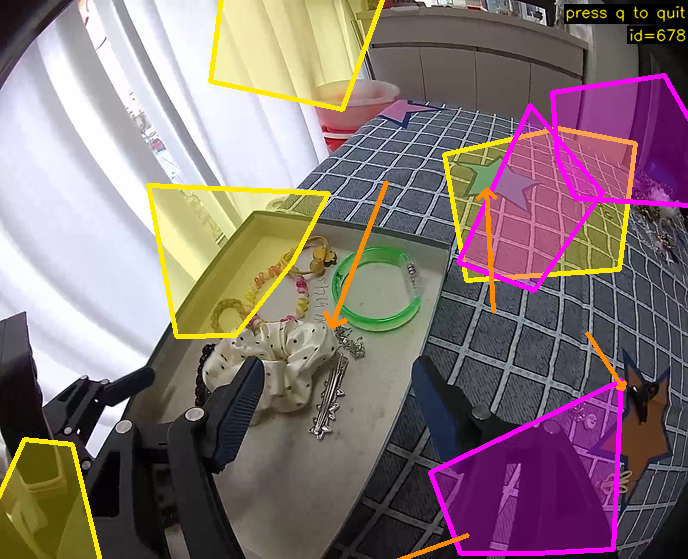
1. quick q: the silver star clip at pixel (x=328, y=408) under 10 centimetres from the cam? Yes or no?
No
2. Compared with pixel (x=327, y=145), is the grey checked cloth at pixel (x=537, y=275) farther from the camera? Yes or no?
No
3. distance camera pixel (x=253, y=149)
Around 73.5 centimetres
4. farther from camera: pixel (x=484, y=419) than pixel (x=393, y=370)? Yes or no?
No
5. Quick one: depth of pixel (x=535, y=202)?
Around 24.3 centimetres
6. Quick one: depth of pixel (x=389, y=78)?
Around 108.7 centimetres
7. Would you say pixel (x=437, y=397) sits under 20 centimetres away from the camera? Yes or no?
Yes
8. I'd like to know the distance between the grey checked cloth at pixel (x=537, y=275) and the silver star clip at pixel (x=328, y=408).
Around 22.0 centimetres
